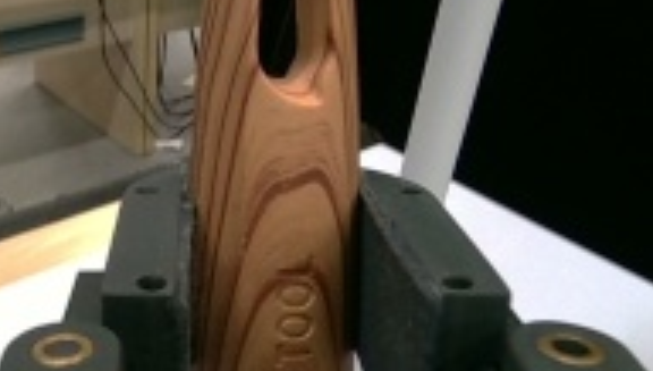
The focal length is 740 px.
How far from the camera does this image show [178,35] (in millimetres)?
2186

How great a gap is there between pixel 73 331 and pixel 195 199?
29 millimetres

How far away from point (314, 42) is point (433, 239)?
28 mm

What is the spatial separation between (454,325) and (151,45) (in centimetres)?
179.3

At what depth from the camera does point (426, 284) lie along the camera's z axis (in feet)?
0.26

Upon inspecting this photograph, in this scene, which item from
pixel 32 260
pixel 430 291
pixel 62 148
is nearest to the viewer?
pixel 430 291

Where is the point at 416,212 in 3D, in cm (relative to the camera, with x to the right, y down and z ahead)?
(1.1, 0.3, 9.6)

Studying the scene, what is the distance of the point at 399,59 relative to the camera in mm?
1485

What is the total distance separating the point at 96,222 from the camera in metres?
0.58

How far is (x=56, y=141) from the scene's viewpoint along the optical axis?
191.4cm

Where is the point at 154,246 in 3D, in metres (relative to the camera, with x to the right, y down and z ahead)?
(-0.020, 0.007, 0.083)

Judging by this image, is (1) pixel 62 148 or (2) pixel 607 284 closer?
(2) pixel 607 284

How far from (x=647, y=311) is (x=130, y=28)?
1.41 m

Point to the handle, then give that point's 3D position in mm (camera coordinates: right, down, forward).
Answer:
[273, 205], at (-7, 3, 92)

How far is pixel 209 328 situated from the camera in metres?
0.10

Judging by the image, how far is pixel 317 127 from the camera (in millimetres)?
93

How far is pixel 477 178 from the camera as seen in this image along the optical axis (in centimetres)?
153.3
